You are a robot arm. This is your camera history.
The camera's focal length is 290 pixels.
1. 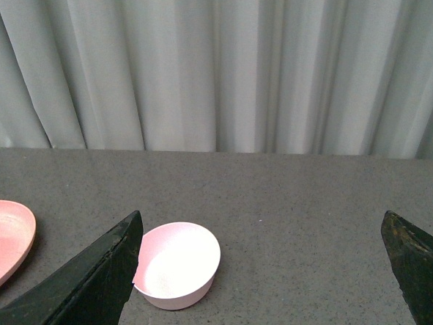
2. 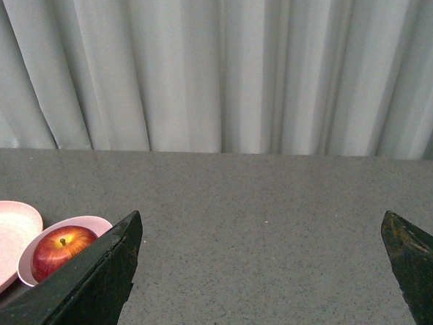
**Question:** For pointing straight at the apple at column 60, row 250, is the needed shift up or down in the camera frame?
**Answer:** down

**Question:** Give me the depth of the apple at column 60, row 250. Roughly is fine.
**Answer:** 14 inches

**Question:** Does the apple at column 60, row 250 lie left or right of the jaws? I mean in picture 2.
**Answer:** left

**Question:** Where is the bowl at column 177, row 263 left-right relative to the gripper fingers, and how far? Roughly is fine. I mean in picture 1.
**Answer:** left 4 inches

